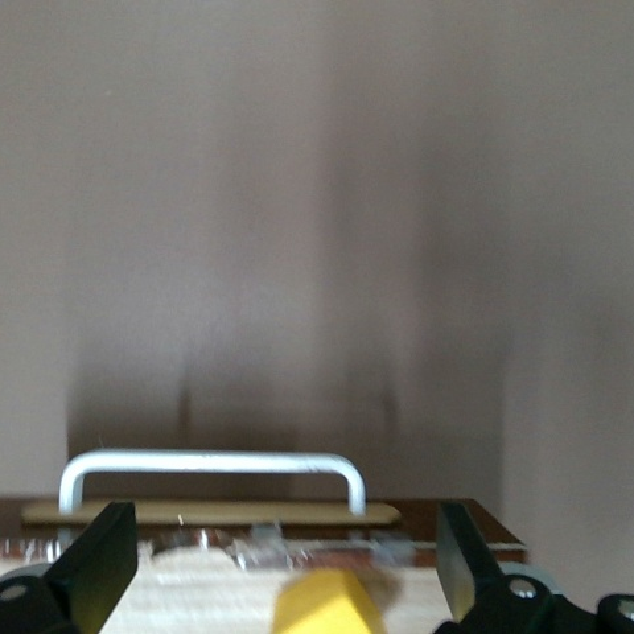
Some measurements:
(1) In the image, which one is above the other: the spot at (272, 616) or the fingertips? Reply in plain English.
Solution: In the image, the fingertips are above the spot at (272, 616).
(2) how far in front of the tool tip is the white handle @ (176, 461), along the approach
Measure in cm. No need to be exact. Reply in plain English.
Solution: About 14 centimetres.
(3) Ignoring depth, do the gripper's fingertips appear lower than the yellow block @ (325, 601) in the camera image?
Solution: No.
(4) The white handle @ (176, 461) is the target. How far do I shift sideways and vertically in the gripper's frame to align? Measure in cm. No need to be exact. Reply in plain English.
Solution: It's 8 centimetres left and 3 centimetres down.
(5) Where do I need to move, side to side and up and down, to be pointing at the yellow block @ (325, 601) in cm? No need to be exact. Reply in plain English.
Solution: Jog 1 centimetre right and 10 centimetres down.
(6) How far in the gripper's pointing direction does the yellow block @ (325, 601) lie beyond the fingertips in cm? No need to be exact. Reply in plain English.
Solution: 11 centimetres.
